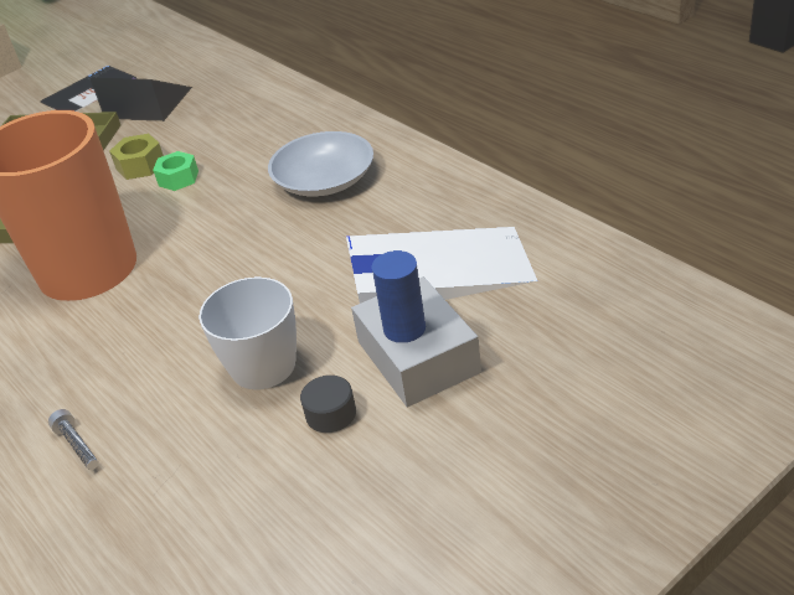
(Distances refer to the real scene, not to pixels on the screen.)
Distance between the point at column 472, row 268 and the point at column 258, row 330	156 millimeters
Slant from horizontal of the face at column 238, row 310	82°
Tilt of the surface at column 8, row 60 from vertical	0°
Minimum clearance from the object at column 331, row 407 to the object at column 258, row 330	26 millimeters
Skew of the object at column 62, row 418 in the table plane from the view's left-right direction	52°
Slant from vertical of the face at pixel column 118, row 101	0°
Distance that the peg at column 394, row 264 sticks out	52 millimeters
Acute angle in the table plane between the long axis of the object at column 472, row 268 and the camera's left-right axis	9°
